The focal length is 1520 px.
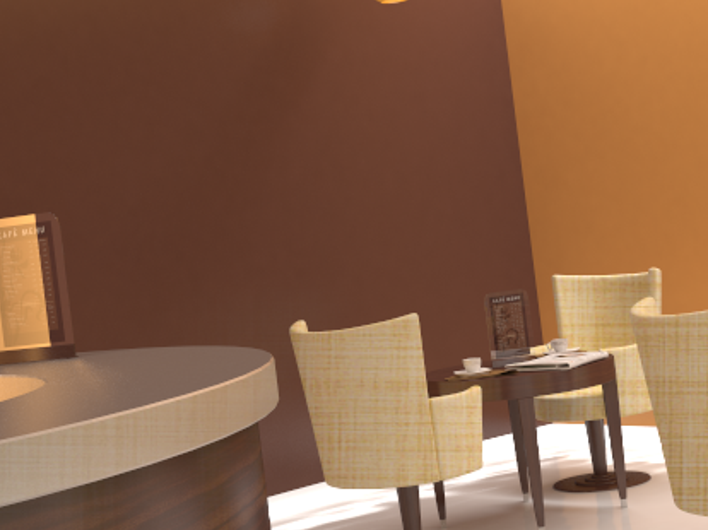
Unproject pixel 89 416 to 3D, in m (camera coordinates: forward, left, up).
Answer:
(2.55, 0.44, -0.25)

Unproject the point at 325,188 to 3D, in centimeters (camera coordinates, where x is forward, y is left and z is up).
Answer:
(800, 15, 40)

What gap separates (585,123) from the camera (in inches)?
334

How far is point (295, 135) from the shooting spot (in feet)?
25.9

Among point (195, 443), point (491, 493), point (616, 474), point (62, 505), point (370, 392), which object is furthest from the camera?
point (491, 493)

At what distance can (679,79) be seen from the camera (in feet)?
25.9

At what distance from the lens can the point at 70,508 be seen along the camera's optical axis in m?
2.50

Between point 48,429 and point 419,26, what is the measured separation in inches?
250

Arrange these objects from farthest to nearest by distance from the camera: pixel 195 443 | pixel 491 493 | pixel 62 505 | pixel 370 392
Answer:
pixel 491 493, pixel 370 392, pixel 195 443, pixel 62 505

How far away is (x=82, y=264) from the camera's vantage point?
6888 mm

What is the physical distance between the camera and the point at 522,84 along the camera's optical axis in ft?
29.0

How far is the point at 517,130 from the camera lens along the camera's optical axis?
8921 mm

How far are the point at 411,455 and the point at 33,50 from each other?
251cm

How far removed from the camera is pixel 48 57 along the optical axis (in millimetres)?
6828

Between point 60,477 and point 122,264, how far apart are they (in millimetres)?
4689

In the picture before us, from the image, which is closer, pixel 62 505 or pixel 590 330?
pixel 62 505

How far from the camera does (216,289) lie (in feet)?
24.5

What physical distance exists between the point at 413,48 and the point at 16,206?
9.01 feet

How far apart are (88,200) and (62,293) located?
271 centimetres

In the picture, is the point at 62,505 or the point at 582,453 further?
the point at 582,453

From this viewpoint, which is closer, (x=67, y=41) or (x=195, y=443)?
(x=195, y=443)

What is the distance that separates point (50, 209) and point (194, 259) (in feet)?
2.85

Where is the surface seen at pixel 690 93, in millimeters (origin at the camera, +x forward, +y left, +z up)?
(7866, -1755, 898)
